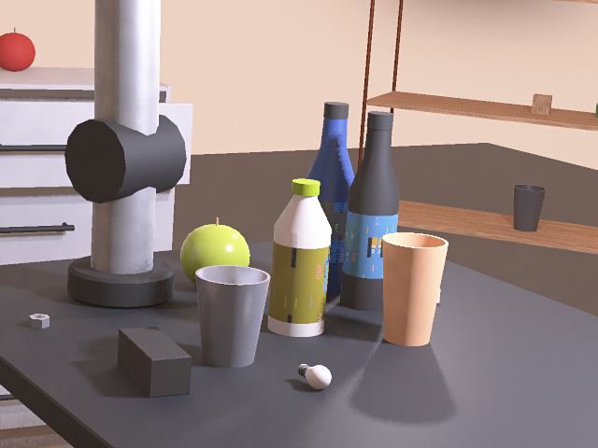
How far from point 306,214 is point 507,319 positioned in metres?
0.30

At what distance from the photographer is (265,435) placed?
112.3 centimetres

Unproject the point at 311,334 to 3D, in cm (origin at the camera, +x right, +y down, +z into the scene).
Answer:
(1.4, 12.1, 140.9)

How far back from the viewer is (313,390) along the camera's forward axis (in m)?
1.24

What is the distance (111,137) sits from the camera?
141.9 cm

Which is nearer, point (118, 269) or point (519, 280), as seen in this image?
point (118, 269)

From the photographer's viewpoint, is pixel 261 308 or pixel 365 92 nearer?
pixel 261 308

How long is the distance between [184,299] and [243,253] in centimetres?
9.1

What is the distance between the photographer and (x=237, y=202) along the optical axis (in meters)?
5.51

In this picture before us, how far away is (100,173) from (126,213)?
56mm

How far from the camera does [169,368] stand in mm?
1194

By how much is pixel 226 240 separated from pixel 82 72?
1.21m

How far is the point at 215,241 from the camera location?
153.0 centimetres

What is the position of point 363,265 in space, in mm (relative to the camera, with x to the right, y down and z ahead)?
(76, 49, 1509)

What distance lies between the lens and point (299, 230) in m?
1.38

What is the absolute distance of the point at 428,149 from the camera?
23.867ft

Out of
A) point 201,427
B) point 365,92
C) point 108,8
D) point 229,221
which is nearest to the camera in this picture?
point 201,427
